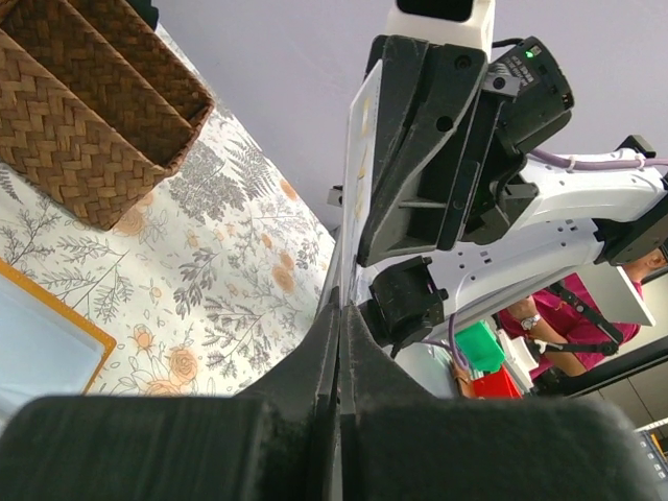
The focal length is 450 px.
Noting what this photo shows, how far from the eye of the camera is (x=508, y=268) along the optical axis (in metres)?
0.497

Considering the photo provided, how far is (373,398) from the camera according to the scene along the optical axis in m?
0.073

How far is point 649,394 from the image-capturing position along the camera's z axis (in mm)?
4109

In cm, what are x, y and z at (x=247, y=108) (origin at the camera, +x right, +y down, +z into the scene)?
(-14.4, -23.9, 75.8)

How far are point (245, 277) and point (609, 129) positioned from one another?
638mm

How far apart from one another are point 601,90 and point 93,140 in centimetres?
72.3

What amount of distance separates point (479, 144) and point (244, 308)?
30.2 cm

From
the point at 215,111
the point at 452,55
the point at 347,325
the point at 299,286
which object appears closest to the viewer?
the point at 347,325

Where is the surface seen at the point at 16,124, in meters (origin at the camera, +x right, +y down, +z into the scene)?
(-0.211, -0.083, 0.302)

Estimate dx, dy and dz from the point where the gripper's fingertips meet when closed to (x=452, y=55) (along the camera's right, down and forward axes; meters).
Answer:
(0.055, -0.114, 0.065)

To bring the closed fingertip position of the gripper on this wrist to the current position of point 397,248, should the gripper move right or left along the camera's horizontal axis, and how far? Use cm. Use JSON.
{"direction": "right", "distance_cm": 2.8}

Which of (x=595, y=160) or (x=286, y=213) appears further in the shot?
(x=286, y=213)

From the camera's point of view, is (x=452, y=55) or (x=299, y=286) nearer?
(x=452, y=55)

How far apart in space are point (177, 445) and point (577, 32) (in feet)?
2.627

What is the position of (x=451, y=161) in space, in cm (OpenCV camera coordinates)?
(6.1, -4.6, 23.0)

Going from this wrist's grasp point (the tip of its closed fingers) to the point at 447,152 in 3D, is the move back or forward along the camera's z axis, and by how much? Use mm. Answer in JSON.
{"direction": "forward", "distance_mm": 80}

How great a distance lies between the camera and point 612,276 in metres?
1.054

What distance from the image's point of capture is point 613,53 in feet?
2.178

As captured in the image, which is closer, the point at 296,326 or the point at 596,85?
the point at 296,326

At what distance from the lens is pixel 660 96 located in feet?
2.267

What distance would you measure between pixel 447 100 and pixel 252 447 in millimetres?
208

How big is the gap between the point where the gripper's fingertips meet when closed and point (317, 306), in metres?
0.455

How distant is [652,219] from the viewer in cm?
44.3

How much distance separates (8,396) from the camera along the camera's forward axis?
0.779ft

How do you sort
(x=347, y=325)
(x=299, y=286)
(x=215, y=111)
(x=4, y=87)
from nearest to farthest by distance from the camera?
(x=347, y=325)
(x=4, y=87)
(x=299, y=286)
(x=215, y=111)

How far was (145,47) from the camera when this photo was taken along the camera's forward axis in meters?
0.449

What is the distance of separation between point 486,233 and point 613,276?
89.0 cm
